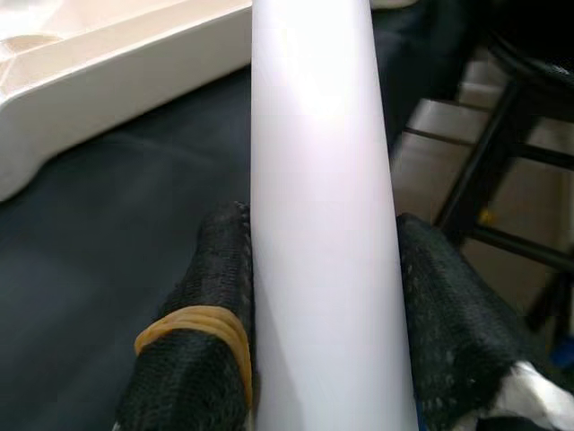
Query: Less than 30 cm between the lens and the spot at column 168, row 116?
a) Yes
b) No
Result: a)
Query: In this image, which is closer: the spot at column 366, row 305 or the spot at column 96, row 151?
a) the spot at column 366, row 305
b) the spot at column 96, row 151
Result: a)
Query: Are the camera and the spot at column 509, row 56 separated by more than 20 cm?
a) Yes
b) No
Result: a)
Query: Where along the depth axis is the spot at column 438, row 329, counting from the camera?
a) 3.9 cm
b) 1.5 cm
c) 2.4 cm
d) 6.2 cm
Result: d)
Query: How far does the camera sit from the spot at column 116, row 70?
a) 29.2 cm
b) 18.7 cm
Result: b)
Query: Give me the range from the camera to the spot at column 362, row 54.
a) 9.3 cm
b) 18.2 cm
c) 4.8 cm
Result: a)
